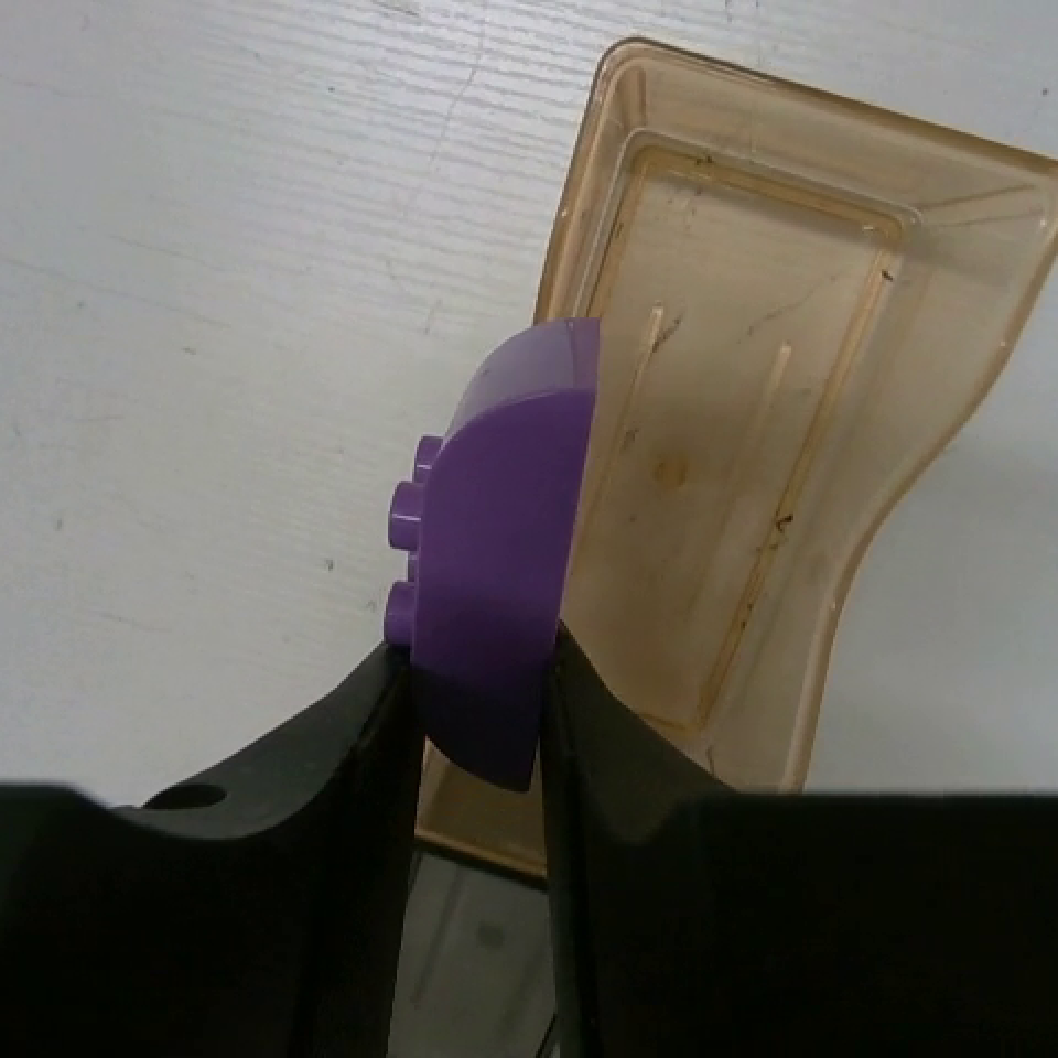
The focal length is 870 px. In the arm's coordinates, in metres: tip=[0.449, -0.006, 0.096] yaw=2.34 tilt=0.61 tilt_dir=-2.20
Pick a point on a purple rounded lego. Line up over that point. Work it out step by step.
Purple rounded lego: at (503, 530)
Going straight down, the gripper lands at: (484, 637)
Gap right in the picture ~ 0.007 m
Gap up in the picture ~ 0.028 m
Picture right, in the arm's axes = (cos(yaw), sin(yaw)) = (cos(2.34), sin(2.34)) = (-0.696, 0.718)
Picture up, in the arm's axes = (-sin(yaw), cos(yaw)) = (-0.718, -0.696)
Move = gap right * picture right + gap up * picture up = 0.007 * (-0.696, 0.718) + 0.028 * (-0.718, -0.696) = (-0.025, -0.014) m
Target = tip + move = (0.449, -0.006) + (-0.025, -0.014) = (0.424, -0.020) m
Length of the move = sqrt((-0.025)**2 + (-0.014)**2) = 0.029 m
Lined up before the move (within 0.02 m)? 0.029 >= 0.02, so no
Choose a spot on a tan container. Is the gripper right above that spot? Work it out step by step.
Tan container: at (785, 331)
Going straight down, the gripper lands at: (484, 637)
Gap right in the picture ~ 0.060 m
Gap up in the picture ~ 0.048 m
Picture right, in the arm's axes = (cos(yaw), sin(yaw)) = (cos(2.34), sin(2.34)) = (-0.696, 0.718)
Picture up, in the arm's axes = (-sin(yaw), cos(yaw)) = (-0.718, -0.696)
Move = gap right * picture right + gap up * picture up = 0.060 * (-0.696, 0.718) + 0.048 * (-0.718, -0.696) = (-0.076, 0.010) m
Target = tip + move = (0.449, -0.006) + (-0.076, 0.010) = (0.373, 0.004) m
Length of the move = sqrt((-0.076)**2 + 0.010**2) = 0.077 m
Lined up (within 0.02 m)? 0.077 >= 0.02, so no
